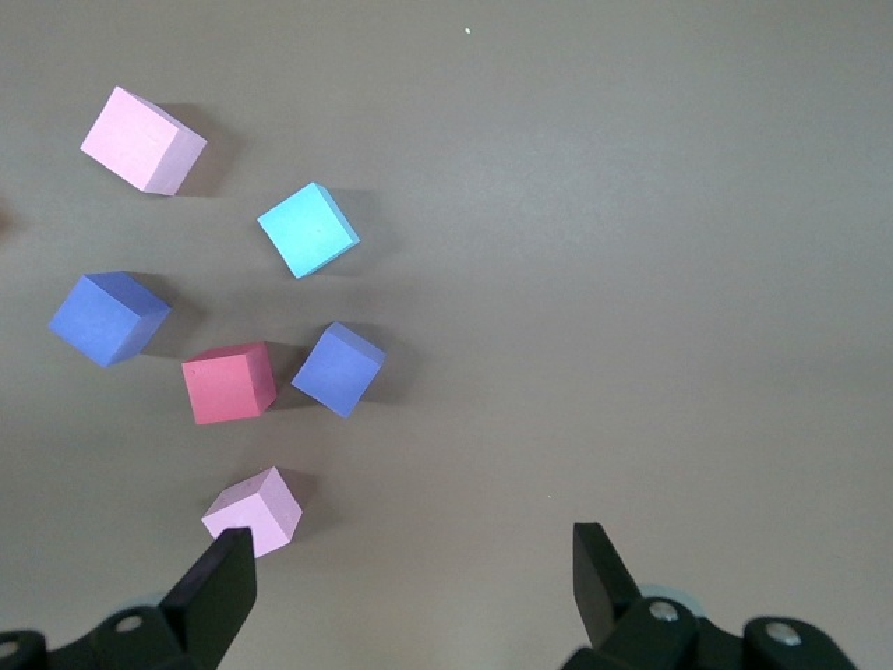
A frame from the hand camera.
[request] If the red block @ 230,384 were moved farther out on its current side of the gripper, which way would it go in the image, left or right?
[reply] left
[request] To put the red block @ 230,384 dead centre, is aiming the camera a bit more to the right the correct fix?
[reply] no
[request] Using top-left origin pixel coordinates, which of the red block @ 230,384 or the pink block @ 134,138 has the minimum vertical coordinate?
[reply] the pink block
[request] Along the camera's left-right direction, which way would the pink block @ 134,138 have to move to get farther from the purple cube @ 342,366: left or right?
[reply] left
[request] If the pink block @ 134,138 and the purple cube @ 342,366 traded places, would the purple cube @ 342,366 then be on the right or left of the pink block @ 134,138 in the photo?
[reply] left
